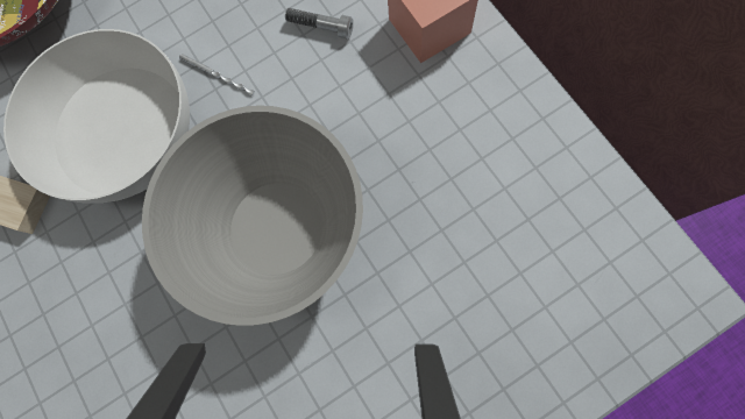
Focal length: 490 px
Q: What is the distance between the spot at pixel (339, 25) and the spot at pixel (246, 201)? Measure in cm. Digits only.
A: 11.3
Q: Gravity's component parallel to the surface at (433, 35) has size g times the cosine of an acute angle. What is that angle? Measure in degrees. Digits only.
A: 0
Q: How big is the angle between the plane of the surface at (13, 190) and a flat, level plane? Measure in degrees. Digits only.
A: 0
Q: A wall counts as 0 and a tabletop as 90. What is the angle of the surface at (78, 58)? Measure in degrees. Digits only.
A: 17
